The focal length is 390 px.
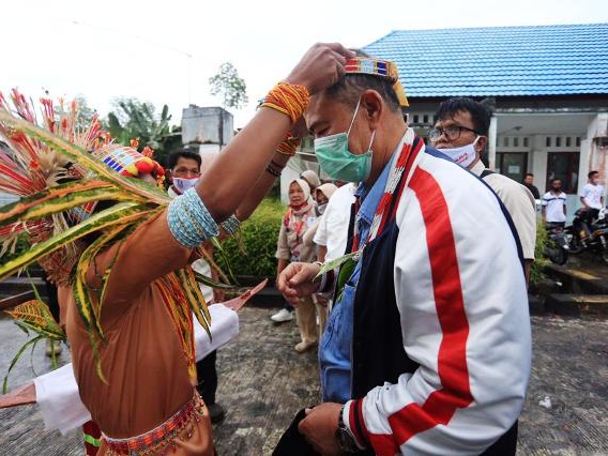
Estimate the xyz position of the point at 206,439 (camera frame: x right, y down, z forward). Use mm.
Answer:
(-390, 841, 1540)

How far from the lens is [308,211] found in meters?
4.99

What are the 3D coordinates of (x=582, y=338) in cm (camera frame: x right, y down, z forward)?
(355, 141, 500)

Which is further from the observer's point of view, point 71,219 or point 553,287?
point 553,287

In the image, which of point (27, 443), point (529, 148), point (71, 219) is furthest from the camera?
point (529, 148)

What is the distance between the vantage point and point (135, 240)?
3.37ft

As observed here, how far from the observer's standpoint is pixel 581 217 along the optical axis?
8974 millimetres

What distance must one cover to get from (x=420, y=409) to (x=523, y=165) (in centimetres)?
1380

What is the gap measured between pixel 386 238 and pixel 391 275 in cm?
12

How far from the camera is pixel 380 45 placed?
14.0 m

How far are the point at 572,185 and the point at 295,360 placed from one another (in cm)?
1213

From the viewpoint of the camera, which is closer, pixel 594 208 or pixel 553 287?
pixel 553 287

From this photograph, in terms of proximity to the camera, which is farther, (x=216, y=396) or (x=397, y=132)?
(x=216, y=396)

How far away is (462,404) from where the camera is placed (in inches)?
37.4

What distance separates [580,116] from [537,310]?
699 centimetres

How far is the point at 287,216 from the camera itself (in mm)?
5111

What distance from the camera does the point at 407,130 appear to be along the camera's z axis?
1464 millimetres

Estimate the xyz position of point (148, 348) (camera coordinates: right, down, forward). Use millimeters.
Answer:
(-553, 427, 1368)

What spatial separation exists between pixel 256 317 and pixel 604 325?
4.94m

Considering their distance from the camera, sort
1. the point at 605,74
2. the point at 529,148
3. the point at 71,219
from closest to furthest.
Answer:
the point at 71,219
the point at 605,74
the point at 529,148

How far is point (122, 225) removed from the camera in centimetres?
112

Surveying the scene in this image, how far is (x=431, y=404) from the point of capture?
3.25 feet

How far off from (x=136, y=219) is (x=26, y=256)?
1.01 feet
